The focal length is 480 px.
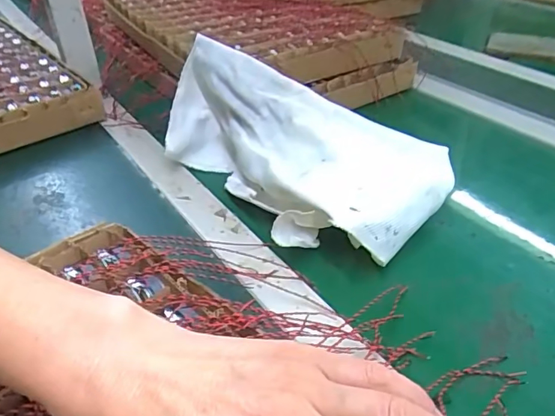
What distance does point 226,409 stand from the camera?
181 mm

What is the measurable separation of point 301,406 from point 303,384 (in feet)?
0.036

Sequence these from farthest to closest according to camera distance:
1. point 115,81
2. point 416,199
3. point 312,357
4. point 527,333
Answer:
point 115,81
point 416,199
point 527,333
point 312,357

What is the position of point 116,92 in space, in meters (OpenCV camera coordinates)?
(-0.242, -0.174, 0.724)

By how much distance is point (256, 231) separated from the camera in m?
0.447

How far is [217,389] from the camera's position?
0.187 meters

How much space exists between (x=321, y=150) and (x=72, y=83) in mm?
371

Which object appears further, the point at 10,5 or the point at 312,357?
the point at 10,5

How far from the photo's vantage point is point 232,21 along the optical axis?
2.266 feet

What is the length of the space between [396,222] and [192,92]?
10.34 inches

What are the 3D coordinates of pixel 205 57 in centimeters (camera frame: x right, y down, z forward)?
(-7.4, -15.3, 49.0)

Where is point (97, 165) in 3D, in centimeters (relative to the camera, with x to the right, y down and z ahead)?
(-20.6, -4.8, 55.2)

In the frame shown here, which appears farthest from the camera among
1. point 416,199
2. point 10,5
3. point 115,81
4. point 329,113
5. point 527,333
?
point 10,5

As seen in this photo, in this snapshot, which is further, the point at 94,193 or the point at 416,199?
the point at 94,193

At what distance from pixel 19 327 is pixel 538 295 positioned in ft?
1.149

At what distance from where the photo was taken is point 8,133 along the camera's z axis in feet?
1.822

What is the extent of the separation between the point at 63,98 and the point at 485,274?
511 millimetres

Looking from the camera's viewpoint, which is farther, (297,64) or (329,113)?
(297,64)

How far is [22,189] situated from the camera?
1.672ft

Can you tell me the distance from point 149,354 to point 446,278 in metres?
0.262

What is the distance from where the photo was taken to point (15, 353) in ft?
0.656

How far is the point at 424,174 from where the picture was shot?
0.422m

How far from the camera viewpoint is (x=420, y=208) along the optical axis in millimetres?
403
